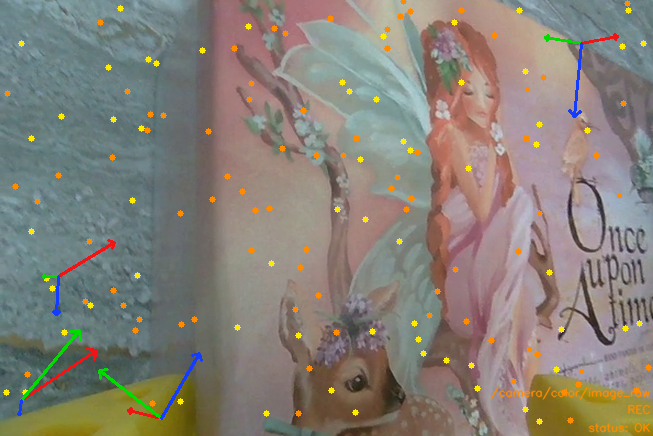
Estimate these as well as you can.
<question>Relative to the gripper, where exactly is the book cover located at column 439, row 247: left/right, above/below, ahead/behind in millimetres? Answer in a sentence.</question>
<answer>From the current fingertip position, the book cover located at column 439, row 247 is reached by moving 19 millimeters to the right, 22 millimeters up and 29 millimeters forward.</answer>
